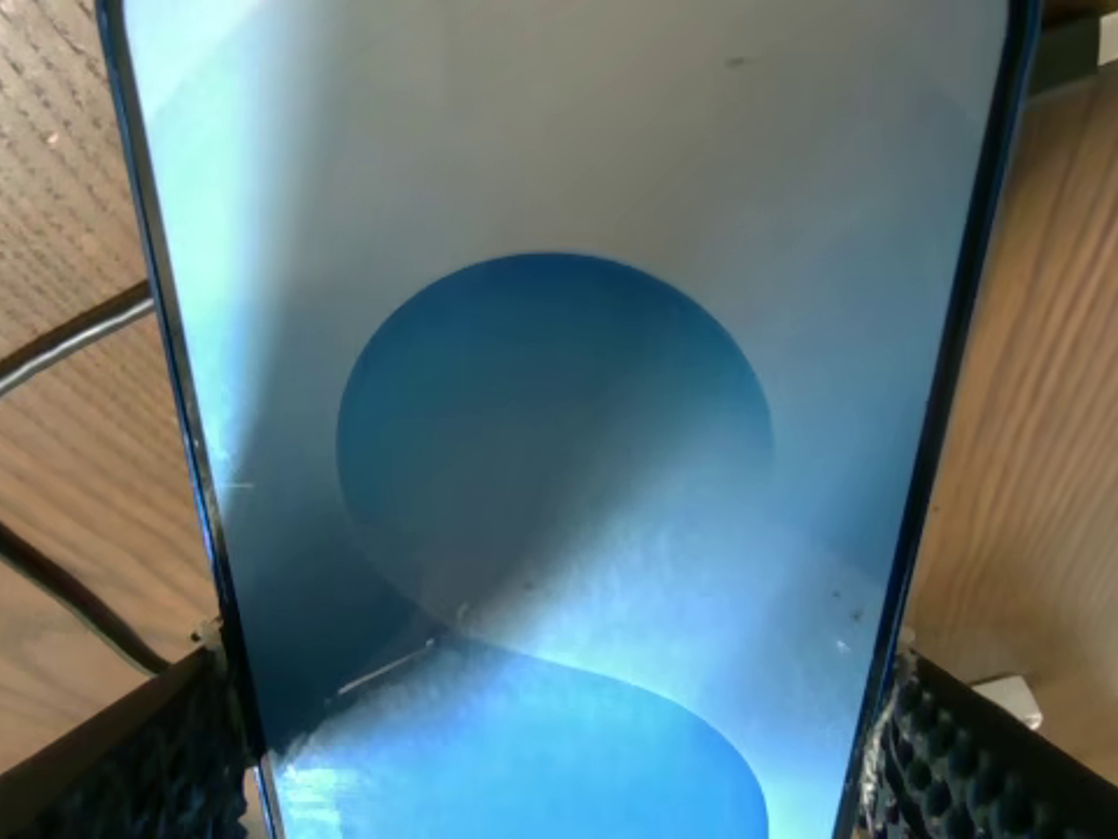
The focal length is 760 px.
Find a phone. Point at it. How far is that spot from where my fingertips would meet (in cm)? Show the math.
Where the fingertips would meet: pixel (554, 689), depth ≈ 9.5 cm
Phone: pixel (564, 236), depth ≈ 6.4 cm
Forward = object depth - fingertip depth = 6.4 - 9.5 = -3.1 cm
Right of the fingertips ≈ 0.1 cm
Down from the fingertips ≈ -4.9 cm
Total distance = √(forward² + right² + down²) = √((-3.1)² + 0.1² + (-4.9)²) = 5.8 cm
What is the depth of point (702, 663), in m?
0.081
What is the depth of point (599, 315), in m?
0.067
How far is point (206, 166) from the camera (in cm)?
6.4
